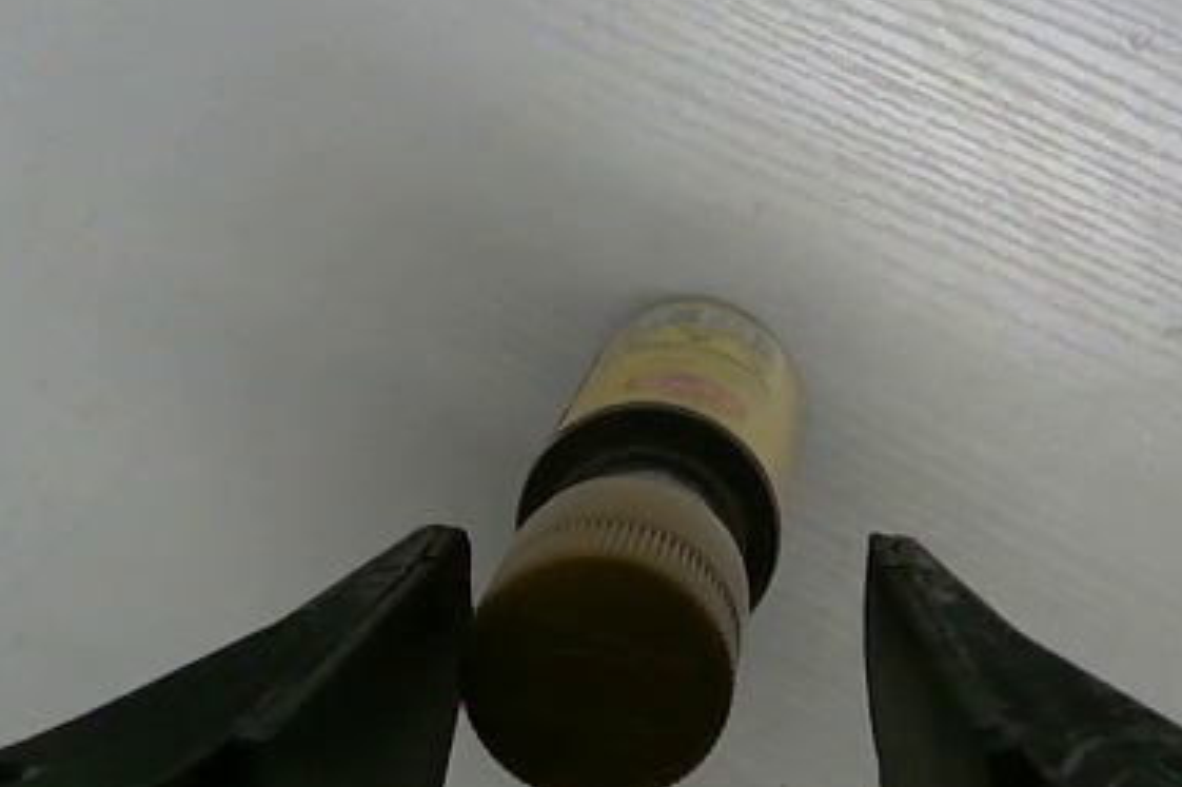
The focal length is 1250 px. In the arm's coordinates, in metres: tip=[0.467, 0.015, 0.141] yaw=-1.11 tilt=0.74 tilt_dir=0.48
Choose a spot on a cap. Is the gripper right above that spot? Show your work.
Cap: pixel (614, 649)
Going straight down, the gripper lands at: (661, 556)
Offset right in the image ≈ -0.004 m
Offset up in the image ≈ -0.003 m
Image right, in the arm's axes = (cos(yaw), sin(yaw)) = (cos(-1.11), sin(-1.11)) = (0.445, -0.896)
Image up, in the arm's axes = (-sin(yaw), cos(yaw)) = (0.896, 0.445)
Move = offset right × image right + offset up × image up = -0.004 × (0.445, -0.896) + (-0.003) × (0.896, 0.445) = (-0.004, 0.002) m
Goal = tip + move = (0.467, 0.015) + (-0.004, 0.002) = (0.463, 0.017) m
Distance to move = √((-0.004)² + 0.002²) = 0.004 m
Lined up (within 0.02 m)? 0.004 < 0.02, so yes
